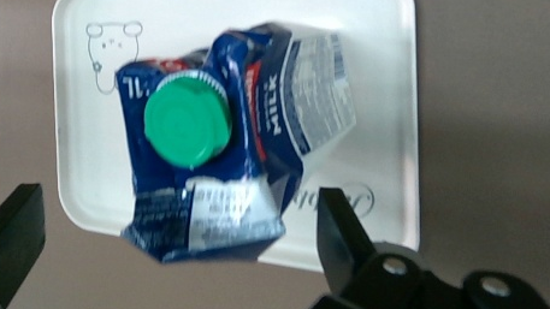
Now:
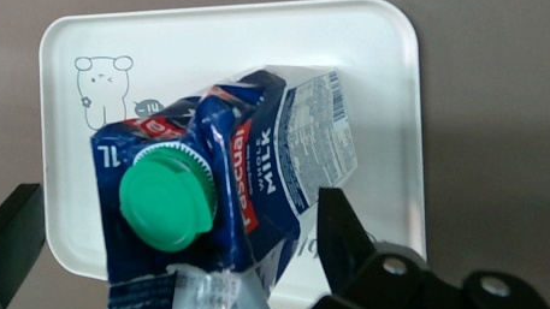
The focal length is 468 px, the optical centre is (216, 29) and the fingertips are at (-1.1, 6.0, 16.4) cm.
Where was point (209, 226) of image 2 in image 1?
[226, 140]
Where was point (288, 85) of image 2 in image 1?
[293, 37]
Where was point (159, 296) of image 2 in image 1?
[178, 209]
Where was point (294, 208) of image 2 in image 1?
[297, 150]
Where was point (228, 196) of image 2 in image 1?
[242, 117]
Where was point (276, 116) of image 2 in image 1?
[282, 64]
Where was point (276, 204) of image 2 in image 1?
[281, 145]
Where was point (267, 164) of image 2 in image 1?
[274, 107]
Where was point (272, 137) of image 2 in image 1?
[278, 84]
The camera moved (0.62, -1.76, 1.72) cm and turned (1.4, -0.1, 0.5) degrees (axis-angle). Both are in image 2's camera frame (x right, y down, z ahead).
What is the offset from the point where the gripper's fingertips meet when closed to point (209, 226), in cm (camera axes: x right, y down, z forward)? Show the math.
In image 1: (226, 140)
Lens distortion: small
Corrected for the turn = (226, 140) rotated by (-1.4, 0.1, -0.5) degrees = (228, 152)
Shift in y = 152 − 226 = -74 px
Pixels from centre = 152 − 29 = 123 px
Depth = (focal length × move down − pixels from centre × move ahead) ÷ shift = (468 × (-1.76) − 123 × 1.72) ÷ (-74) = (-823.68 − 211.56) ÷ (-74) = -1035.24 ÷ (-74) = 14.0 cm
Right of the camera = (x − centre x) × depth ÷ focal length = (209 − 216) × 14.0 ÷ 468 = -0.2 cm
Down from the camera = (y − centre y) × depth ÷ focal length = (226 − 29) × 14.0 ÷ 468 = 5.9 cm
From the fingertips = (right, down, depth) − fingertips = (-0.2, 5.9, 14.0) − (-1.1, 6.0, 16.4) = (0.9, -0.1, -2.4) cm
Would closing now pinch that exact spot? yes
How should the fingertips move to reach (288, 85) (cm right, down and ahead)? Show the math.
In image 1: (293, 37)
Lens distortion: small
Corrected for the turn = (293, 37) rotated by (-1.4, 0.1, -0.5) degrees = (294, 48)
Shift in y = 48 − 85 = -37 px
Pixels from centre = 48 − 29 = 19 px
Depth = (focal length × move down − pixels from centre × move ahead) ÷ shift = (468 × (-1.76) − 19 × 1.72) ÷ (-37) = (-823.68 − 32.68) ÷ (-37) = -856.36 ÷ (-37) = 23.1 cm
Right of the camera = (x − centre x) × depth ÷ focal length = (288 − 216) × 23.1 ÷ 468 = 3.6 cm
Down from the camera = (y − centre y) × depth ÷ focal length = (85 − 29) × 23.1 ÷ 468 = 2.8 cm
From the fingertips = (right, down, depth) − fingertips = (3.6, 2.8, 23.1) − (-1.1, 6.0, 16.4) = (4.7, -3.2, 6.7) cm
Would closing now pinch that exact spot? no
